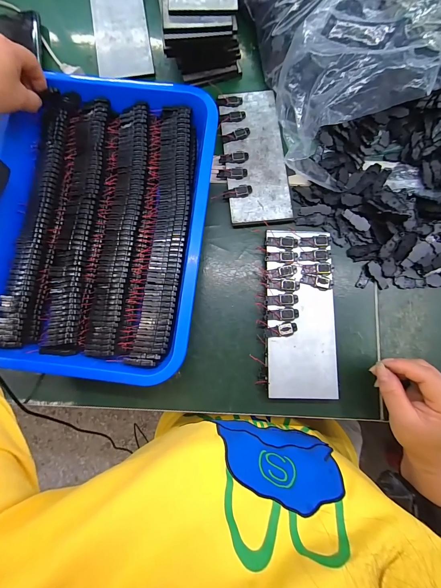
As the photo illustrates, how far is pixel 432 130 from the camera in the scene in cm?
37.3

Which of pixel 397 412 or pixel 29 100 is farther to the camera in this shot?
pixel 29 100

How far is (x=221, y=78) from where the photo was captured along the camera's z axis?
15.31 inches

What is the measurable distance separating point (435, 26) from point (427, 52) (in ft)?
0.135

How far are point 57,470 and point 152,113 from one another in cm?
126.2

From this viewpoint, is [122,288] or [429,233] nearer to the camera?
[122,288]

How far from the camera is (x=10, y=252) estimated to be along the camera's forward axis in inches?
13.54

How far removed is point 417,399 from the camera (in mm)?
286

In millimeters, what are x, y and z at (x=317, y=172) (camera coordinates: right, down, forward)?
(126, -158, 351)

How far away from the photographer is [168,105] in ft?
1.152

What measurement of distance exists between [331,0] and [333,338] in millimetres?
395

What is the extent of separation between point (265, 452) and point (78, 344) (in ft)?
0.777

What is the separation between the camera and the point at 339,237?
0.353 m

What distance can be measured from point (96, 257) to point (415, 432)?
39.3 cm

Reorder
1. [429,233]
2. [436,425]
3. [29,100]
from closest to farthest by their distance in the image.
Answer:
[436,425], [29,100], [429,233]

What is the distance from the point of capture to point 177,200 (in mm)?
327

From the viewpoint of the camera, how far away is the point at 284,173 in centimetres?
36.1

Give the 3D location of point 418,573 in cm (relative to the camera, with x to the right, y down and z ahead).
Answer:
(14.6, 20.7, 20.0)

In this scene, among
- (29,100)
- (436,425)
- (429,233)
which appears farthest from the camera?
(429,233)

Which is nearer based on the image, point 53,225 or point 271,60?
point 53,225

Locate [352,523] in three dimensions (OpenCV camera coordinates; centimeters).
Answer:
(11.1, 19.3, 22.8)

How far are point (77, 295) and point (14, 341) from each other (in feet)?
0.283

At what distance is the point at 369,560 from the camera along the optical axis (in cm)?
20.0
